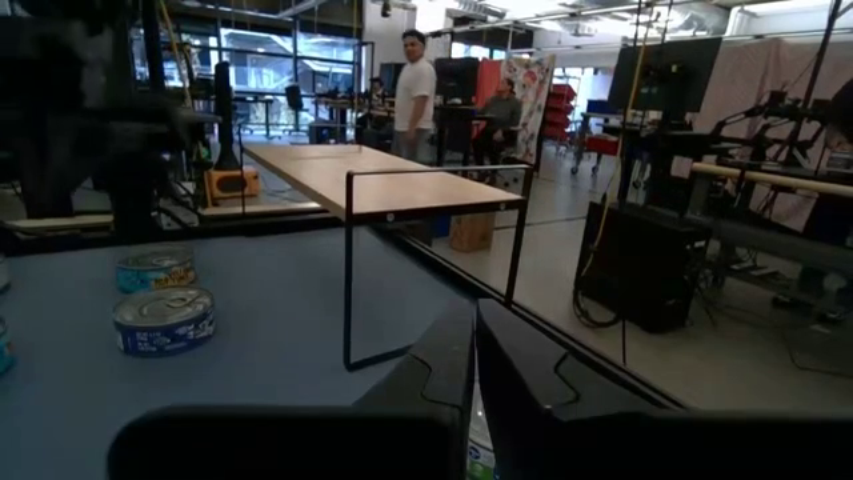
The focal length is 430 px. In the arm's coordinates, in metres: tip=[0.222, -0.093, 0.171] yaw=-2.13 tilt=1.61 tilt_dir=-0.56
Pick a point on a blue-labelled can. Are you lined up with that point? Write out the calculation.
Blue-labelled can: pixel (7, 359)
Where the gripper would land, going straight down: below the image
Error right in the image ≈ -0.351 m
Error up in the image ≈ 0.210 m
Image right, in the arm's axes = (cos(yaw), sin(yaw)) = (cos(-2.13), sin(-2.13)) = (-0.531, -0.848)
Image up, in the arm's axes = (-sin(yaw), cos(yaw)) = (0.848, -0.531)
Move = error right × image right + error up × image up = -0.351 × (-0.531, -0.848) + 0.210 × (0.848, -0.531) = (0.364, 0.186) m
Goal = tip + move = (0.222, -0.093) + (0.364, 0.186) = (0.586, 0.093) m
Length of the move = √(0.364² + 0.186²) = 0.409 m
Lined up (within 0.02 m)? 0.409 ≥ 0.02, so no
